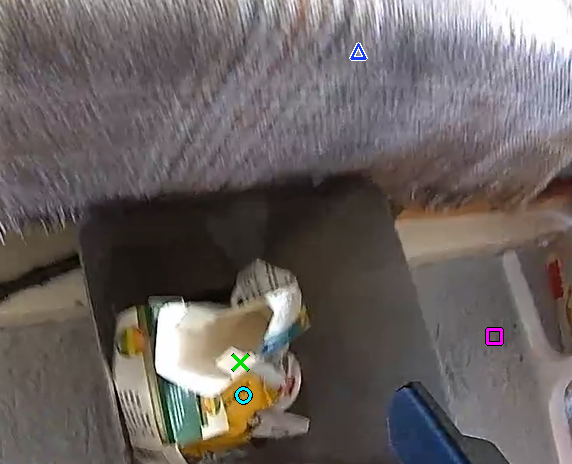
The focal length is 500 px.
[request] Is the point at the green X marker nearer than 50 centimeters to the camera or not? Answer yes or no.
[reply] yes
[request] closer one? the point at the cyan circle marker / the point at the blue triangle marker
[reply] point at the blue triangle marker
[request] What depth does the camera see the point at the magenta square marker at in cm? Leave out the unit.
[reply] 61.0
